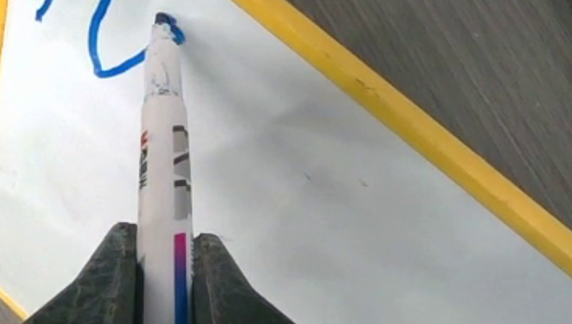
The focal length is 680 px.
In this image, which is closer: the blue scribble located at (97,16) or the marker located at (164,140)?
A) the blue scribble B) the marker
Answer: B
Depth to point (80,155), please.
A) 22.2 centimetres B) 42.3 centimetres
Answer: A
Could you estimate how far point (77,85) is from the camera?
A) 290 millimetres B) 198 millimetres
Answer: B
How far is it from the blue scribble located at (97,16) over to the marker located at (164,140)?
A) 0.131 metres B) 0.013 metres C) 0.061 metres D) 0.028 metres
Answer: C
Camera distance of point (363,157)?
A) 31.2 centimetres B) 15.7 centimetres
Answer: B
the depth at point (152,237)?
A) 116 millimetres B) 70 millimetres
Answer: A
